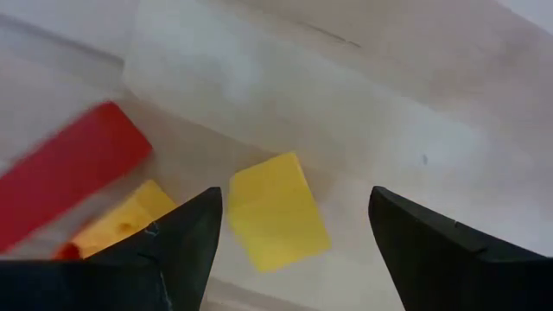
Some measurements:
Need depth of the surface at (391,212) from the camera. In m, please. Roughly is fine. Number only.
0.09
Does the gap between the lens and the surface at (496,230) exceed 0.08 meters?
Yes.
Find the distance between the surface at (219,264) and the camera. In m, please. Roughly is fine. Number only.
0.14
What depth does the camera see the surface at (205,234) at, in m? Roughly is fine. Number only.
0.08
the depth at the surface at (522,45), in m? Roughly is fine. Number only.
0.11
